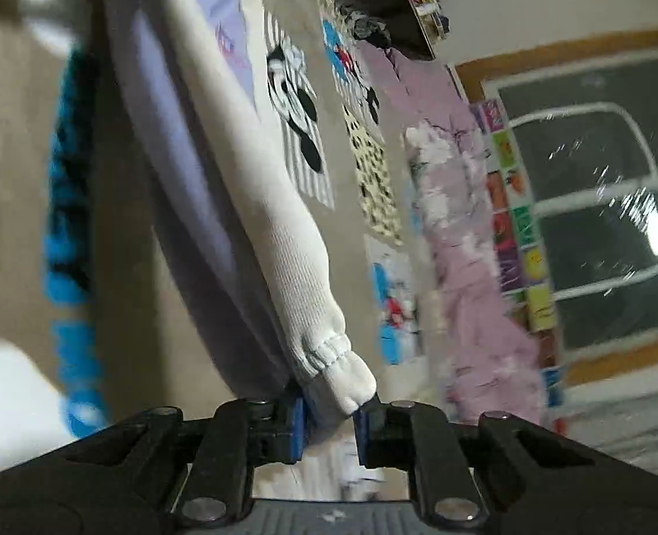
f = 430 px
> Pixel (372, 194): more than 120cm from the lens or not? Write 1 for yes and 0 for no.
0
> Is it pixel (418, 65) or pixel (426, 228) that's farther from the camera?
pixel (418, 65)
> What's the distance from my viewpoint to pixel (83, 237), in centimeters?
22.1cm
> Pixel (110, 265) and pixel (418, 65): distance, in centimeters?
181.1cm
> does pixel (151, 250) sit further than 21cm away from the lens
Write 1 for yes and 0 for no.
1
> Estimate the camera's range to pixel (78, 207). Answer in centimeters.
22.1cm
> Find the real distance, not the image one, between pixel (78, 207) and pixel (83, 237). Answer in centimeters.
1.8cm
